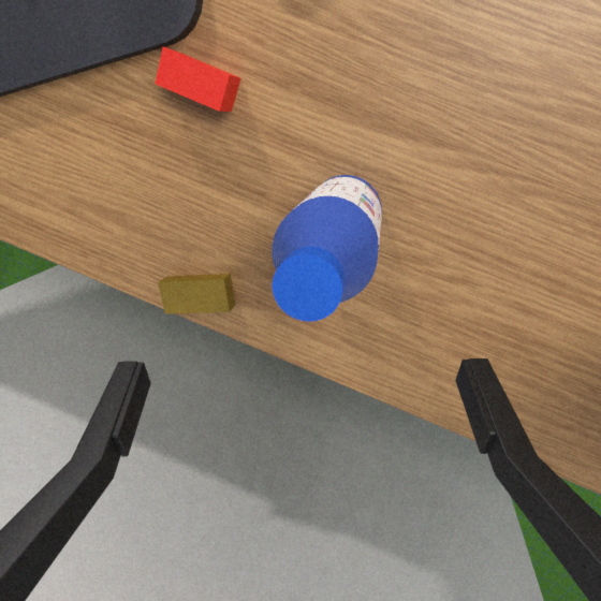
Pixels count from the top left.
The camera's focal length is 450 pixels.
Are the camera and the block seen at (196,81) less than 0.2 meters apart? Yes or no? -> No
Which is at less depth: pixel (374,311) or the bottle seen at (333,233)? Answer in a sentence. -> I'd say the bottle seen at (333,233).
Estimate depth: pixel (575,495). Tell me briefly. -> Roughly 0.095 meters.
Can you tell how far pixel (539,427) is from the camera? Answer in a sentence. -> It's roughly 0.384 meters from the lens.
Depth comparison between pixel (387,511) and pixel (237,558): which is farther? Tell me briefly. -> Pixel (387,511), I'd say.
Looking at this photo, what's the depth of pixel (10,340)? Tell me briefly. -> Roughly 0.713 meters.
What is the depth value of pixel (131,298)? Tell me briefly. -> Close to 0.942 meters.
